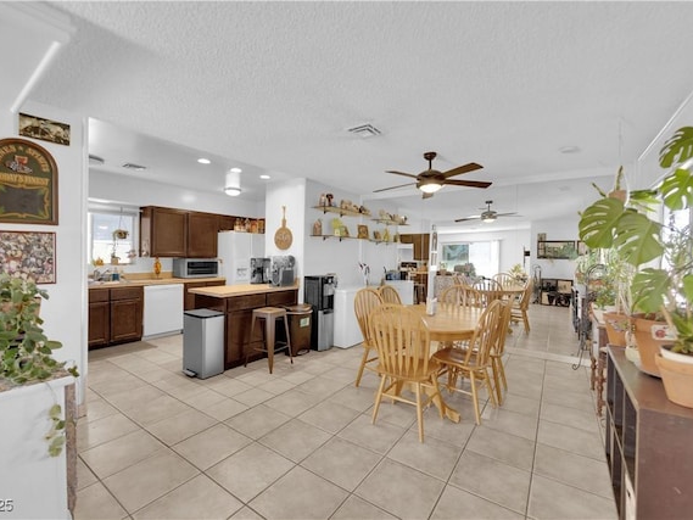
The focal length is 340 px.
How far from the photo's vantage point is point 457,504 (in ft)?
5.82

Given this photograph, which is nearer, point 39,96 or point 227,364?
point 39,96

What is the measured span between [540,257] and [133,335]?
9.51 m

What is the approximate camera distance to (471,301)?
14.0 ft

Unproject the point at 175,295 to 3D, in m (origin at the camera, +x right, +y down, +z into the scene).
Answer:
(-2.61, 0.54, 5.03)

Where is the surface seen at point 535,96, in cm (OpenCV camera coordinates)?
(122, -106, 224)

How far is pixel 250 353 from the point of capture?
12.7ft

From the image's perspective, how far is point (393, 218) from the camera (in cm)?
618

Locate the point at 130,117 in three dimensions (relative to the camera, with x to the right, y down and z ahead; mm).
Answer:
(-1691, -1116, 2567)

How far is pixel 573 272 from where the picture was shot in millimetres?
9008

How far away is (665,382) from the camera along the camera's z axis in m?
1.32

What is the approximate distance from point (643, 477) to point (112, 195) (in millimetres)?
5951

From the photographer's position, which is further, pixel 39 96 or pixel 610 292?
pixel 610 292

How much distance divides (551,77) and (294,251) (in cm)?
337

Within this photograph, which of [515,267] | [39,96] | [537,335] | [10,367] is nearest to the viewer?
[10,367]

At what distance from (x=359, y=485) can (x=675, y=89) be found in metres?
3.00

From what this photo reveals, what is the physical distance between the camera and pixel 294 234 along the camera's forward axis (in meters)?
4.60

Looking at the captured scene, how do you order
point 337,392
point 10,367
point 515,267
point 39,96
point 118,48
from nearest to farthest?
1. point 10,367
2. point 118,48
3. point 39,96
4. point 337,392
5. point 515,267

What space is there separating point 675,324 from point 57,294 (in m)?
3.51

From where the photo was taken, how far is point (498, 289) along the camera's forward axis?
5603 millimetres

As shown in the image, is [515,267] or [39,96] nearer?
[39,96]

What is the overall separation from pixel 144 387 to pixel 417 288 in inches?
265

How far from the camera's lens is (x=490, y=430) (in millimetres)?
2527
